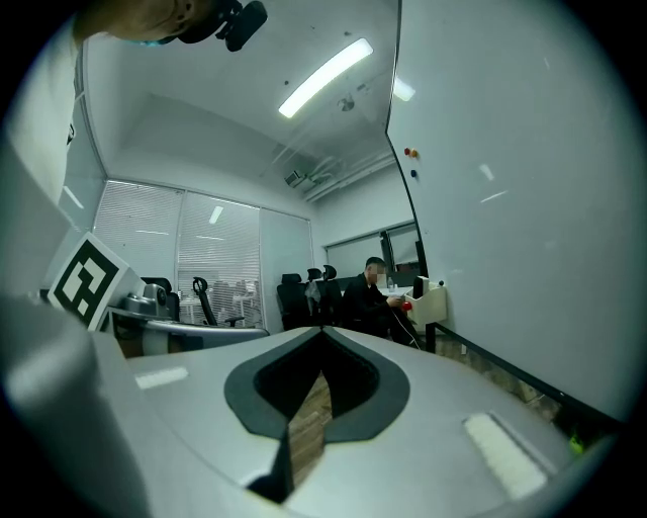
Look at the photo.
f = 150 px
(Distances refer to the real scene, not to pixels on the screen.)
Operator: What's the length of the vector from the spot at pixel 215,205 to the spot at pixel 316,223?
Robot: 2.07m
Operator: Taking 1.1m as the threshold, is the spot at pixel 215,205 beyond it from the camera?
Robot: yes
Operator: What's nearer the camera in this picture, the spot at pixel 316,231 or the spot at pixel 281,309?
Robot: the spot at pixel 281,309
